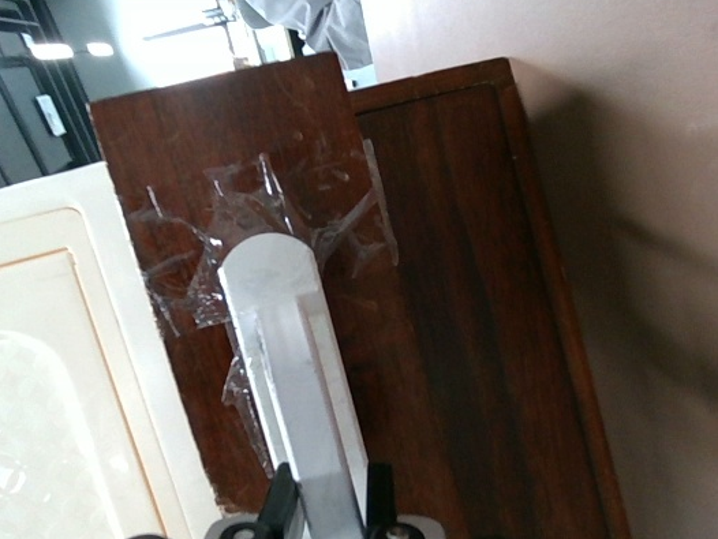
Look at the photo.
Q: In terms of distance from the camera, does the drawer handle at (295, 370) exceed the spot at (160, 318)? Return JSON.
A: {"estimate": false}
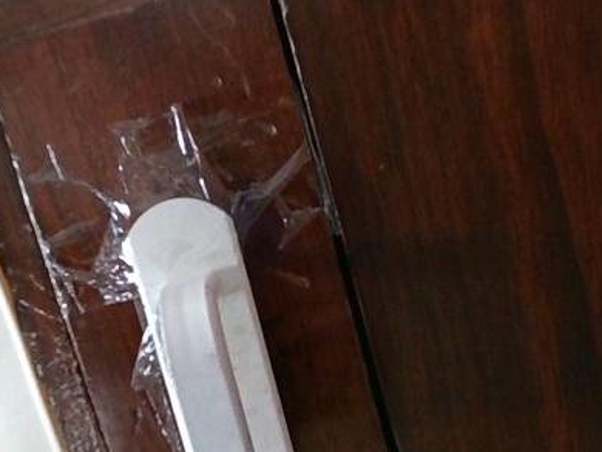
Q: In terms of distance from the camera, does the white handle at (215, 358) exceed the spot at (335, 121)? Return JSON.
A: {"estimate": false}
